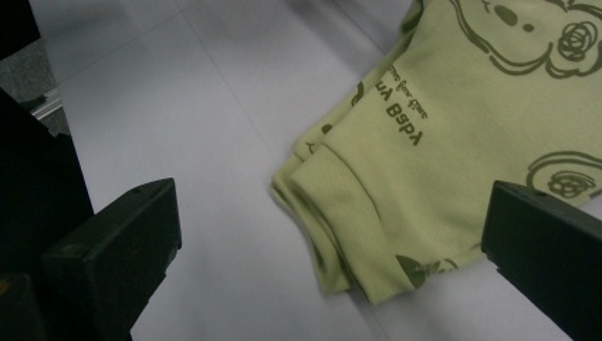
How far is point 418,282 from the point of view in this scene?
0.420 feet

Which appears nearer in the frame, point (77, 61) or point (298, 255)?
point (298, 255)

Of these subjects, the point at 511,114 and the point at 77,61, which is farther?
the point at 77,61

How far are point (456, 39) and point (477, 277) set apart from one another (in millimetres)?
113

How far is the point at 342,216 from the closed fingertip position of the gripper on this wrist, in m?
0.03

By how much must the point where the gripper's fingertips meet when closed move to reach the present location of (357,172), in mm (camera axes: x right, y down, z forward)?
(16, -8, 23)

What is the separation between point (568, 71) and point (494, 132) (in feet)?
0.16

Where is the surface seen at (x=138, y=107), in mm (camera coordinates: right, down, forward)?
(-108, -43, 206)

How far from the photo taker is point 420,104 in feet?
0.48

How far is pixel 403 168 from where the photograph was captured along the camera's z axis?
141 mm

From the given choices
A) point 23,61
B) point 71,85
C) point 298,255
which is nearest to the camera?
point 298,255

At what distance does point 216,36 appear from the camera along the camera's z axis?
21.6cm

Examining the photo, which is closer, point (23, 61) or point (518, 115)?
point (518, 115)

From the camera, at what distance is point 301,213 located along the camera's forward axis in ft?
0.49

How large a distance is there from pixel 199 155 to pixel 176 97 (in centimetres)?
4.8

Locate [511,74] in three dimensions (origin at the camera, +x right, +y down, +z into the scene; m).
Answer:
(0.100, -0.045, 0.144)

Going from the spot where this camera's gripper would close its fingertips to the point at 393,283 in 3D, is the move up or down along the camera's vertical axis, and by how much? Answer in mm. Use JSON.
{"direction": "down", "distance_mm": 38}

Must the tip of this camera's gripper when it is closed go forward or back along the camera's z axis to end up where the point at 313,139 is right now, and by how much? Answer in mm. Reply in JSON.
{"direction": "forward", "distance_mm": 46}

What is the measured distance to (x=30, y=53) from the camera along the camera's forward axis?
1215mm

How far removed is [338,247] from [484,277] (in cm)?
6.9

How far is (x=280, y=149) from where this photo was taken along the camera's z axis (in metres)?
0.18

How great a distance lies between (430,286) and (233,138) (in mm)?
132

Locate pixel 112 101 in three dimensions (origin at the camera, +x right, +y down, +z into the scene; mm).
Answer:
(-129, -48, 211)

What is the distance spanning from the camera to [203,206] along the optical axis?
0.17 meters

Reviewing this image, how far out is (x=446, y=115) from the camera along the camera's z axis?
0.14m

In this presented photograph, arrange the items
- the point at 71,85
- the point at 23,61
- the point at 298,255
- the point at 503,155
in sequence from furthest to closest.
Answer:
the point at 23,61 > the point at 71,85 > the point at 298,255 > the point at 503,155

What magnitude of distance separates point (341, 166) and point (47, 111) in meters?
1.36
